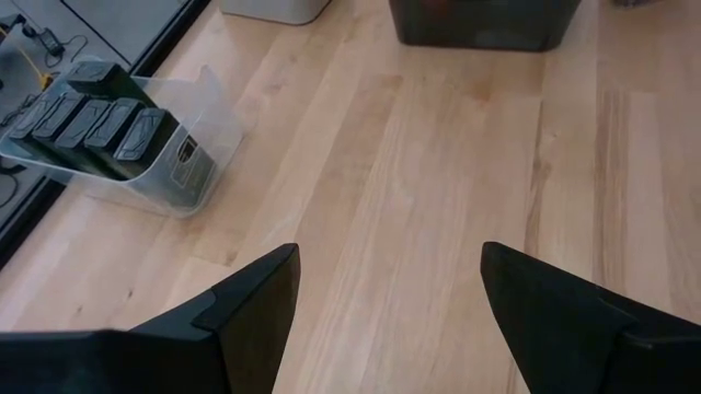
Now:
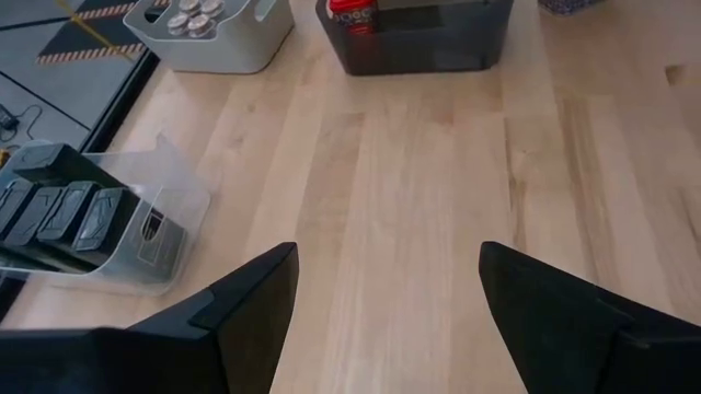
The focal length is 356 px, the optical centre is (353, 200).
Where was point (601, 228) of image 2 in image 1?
[617, 219]
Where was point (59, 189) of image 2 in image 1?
[107, 103]
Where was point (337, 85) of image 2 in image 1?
[382, 47]
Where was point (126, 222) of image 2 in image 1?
[164, 142]
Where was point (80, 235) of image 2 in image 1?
[122, 146]
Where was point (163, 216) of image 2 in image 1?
[197, 144]
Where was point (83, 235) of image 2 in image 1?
[125, 147]
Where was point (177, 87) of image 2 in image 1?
[224, 28]
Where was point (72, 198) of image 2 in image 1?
[118, 113]
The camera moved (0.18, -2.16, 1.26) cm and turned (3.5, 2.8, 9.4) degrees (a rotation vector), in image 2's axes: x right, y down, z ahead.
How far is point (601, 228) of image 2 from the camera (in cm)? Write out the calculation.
Match in image 1: (617, 219)
Lens distortion: small
With the camera's turn undone = (617, 219) rotated by (-3.5, -2.8, -9.4) degrees = (593, 199)
Shift in y = 199 - 228 = -29 px
Pixels from centre = 199 - 200 = -1 px
Depth = (focal length * move down - pixels from centre * move ahead) / shift = (356 * (-2.16) - (-1) * 1.26) / (-29) = (-768.96 - (-1.26)) / (-29) = -767.7 / (-29) = 26.5 cm
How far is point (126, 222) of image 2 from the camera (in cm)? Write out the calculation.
Match in image 1: (164, 142)
Lens distortion: small
With the camera's turn undone = (164, 142) rotated by (-3.5, -2.8, -9.4) degrees = (137, 196)
Shift in y = 196 - 222 = -26 px
Pixels from centre = 196 - 200 = -4 px
Depth = (focal length * move down - pixels from centre * move ahead) / shift = (356 * (-2.16) - (-4) * 1.26) / (-26) = (-768.96 - (-5.04)) / (-26) = -763.92 / (-26) = 29.4 cm
